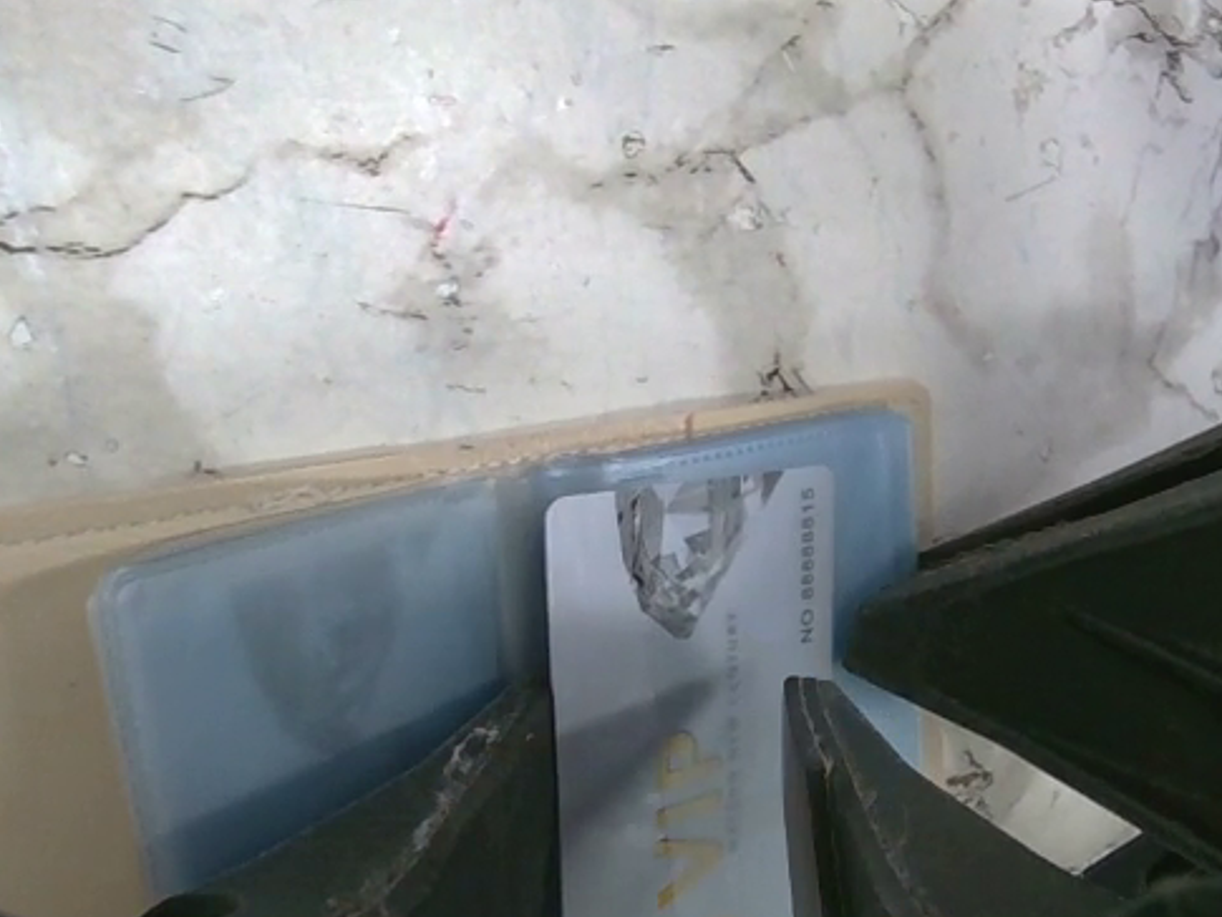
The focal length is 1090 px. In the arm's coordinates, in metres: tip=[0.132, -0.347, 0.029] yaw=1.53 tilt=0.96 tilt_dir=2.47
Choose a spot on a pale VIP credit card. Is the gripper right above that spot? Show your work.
Pale VIP credit card: pixel (691, 578)
Where the gripper would land: (645, 692)
Error right in the image ≈ 0.008 m
Error up in the image ≈ 0.016 m
Image right, in the arm's axes = (cos(yaw), sin(yaw)) = (cos(1.53), sin(1.53)) = (0.041, 0.999)
Image up, in the arm's axes = (-sin(yaw), cos(yaw)) = (-0.999, 0.041)
Move = error right × image right + error up × image up = 0.008 × (0.041, 0.999) + 0.016 × (-0.999, 0.041) = (-0.016, 0.009) m
New position = tip + move = (0.132, -0.347) + (-0.016, 0.009) = (0.116, -0.338) m
Length of the move = √((-0.016)² + 0.009²) = 0.018 m
Lined up (within 0.02 m)? 0.018 < 0.02, so yes
